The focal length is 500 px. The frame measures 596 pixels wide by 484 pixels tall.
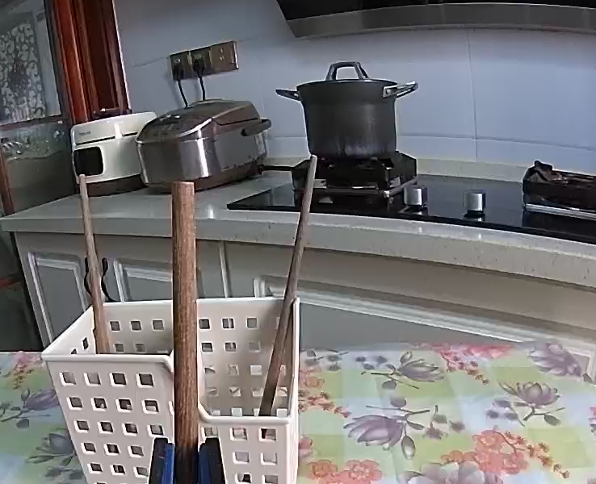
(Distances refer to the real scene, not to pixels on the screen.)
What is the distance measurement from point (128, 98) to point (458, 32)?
113.5 centimetres

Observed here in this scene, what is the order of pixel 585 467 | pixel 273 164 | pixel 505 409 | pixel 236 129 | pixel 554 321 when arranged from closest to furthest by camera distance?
pixel 585 467 → pixel 505 409 → pixel 554 321 → pixel 236 129 → pixel 273 164

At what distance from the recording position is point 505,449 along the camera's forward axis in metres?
0.376

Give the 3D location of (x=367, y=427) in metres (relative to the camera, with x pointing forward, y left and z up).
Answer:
(0.420, -0.066, -0.160)

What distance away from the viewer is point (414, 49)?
3.851ft

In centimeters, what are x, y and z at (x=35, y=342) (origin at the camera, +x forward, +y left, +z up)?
(154.4, 91.4, -33.6)

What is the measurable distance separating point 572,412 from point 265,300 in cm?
33.3

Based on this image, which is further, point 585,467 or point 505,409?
point 505,409

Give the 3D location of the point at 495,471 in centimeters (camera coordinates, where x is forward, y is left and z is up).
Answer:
(35.2, -16.9, -17.3)

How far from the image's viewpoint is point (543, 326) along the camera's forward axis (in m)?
0.648

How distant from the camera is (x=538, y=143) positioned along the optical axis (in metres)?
1.092

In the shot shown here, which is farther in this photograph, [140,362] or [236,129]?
[236,129]

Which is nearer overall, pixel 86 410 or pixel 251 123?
pixel 86 410

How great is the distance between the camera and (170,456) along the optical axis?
0.105 m

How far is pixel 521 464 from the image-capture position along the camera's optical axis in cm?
35.7

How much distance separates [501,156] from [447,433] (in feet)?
2.986

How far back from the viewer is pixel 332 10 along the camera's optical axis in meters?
1.126

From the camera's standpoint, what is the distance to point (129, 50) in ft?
5.270

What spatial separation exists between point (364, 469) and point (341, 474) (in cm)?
2.0

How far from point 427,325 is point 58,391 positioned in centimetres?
58.6

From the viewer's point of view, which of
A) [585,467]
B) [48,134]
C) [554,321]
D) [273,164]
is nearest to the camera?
[585,467]

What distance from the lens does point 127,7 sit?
1557 mm

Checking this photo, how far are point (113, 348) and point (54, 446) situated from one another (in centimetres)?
15.1
